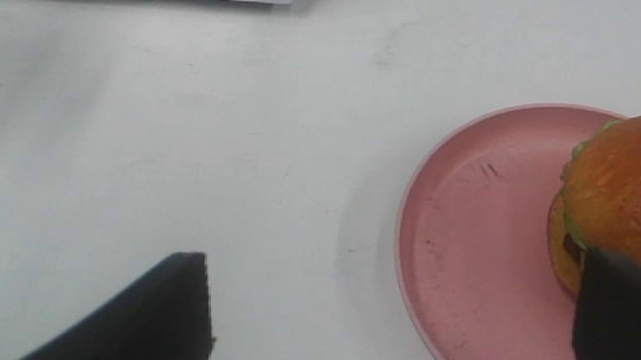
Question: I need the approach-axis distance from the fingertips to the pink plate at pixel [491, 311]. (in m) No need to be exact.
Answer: around 0.21 m

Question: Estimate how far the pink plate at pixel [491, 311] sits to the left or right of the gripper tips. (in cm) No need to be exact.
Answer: 6 cm to the right

